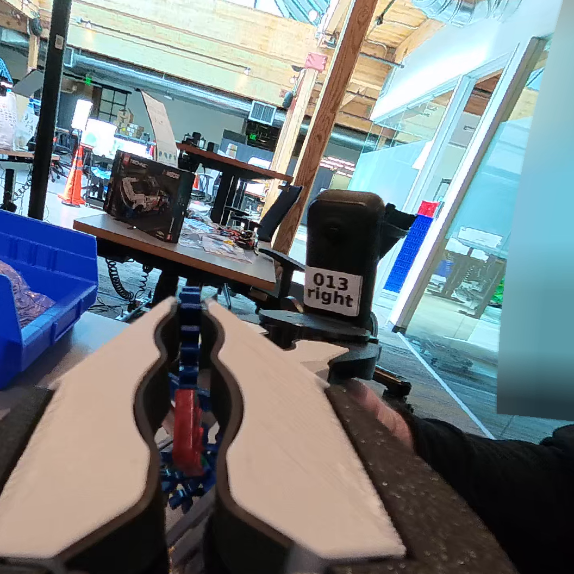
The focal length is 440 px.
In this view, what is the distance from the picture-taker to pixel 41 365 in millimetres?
370

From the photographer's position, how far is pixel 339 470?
0.07 m

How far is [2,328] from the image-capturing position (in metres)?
0.29

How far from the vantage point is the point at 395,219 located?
2254mm

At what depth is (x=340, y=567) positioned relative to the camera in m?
0.06

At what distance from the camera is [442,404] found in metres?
3.05

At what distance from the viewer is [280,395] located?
92 mm

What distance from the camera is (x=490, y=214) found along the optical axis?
430.9 centimetres

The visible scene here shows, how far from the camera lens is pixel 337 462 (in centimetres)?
7.7
